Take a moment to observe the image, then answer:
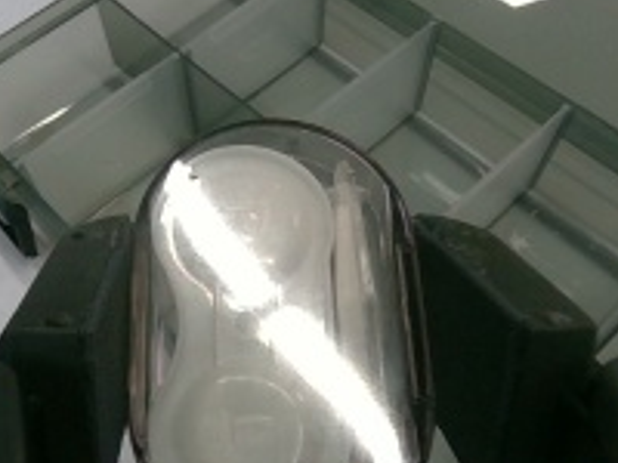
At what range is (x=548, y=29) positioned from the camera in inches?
10.86

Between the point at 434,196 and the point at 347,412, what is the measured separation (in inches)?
6.12

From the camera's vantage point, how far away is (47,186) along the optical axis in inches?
7.84

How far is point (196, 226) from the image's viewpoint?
0.092 m

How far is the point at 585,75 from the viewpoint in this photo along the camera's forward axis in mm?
263

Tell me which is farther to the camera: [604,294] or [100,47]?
[100,47]

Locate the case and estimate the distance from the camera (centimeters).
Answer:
(276,337), 8.9 centimeters

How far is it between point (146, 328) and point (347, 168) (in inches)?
1.39

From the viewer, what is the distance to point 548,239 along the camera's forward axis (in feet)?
0.742

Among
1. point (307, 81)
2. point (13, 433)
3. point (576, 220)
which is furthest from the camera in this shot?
point (307, 81)

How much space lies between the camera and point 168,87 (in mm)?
214

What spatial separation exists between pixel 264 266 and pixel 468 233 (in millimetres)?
29

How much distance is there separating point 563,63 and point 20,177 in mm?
198

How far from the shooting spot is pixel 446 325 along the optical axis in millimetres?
92

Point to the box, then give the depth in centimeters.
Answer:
[81,44], 23.8 centimeters

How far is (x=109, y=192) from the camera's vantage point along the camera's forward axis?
0.225 metres

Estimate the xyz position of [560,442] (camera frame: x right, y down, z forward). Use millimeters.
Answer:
(29, 25, 81)

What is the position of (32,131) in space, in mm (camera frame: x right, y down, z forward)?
(-101, -37, 239)

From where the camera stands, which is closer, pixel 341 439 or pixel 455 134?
pixel 341 439
